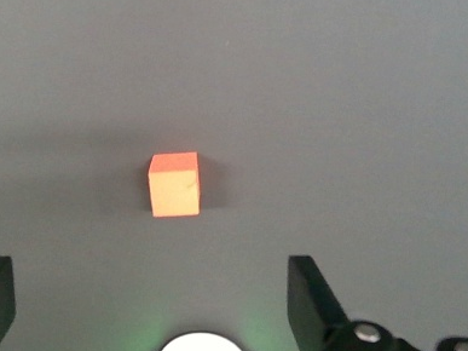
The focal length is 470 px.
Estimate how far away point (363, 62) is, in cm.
60.1
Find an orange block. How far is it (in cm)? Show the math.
Position in the image: (173, 172)
Opposite edges: (174, 154), (174, 216)
Span in the image = 216 − 154 = 62 px
True span ≈ 8.3 cm
Distance from the camera = focal length × true span ÷ span in the image = 470 × 8.3 ÷ 62 = 62.9 cm
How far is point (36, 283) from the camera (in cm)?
73.0
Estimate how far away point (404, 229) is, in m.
0.662
